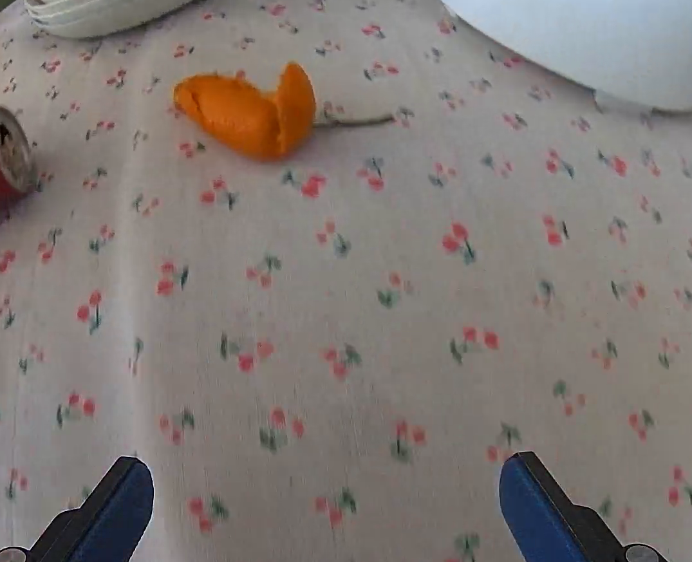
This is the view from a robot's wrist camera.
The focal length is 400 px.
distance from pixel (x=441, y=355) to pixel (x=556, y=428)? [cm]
4.1 cm
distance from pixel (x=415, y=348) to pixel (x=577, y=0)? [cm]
18.5 cm
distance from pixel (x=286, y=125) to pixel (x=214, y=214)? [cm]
4.1 cm
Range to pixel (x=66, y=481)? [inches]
4.5 in
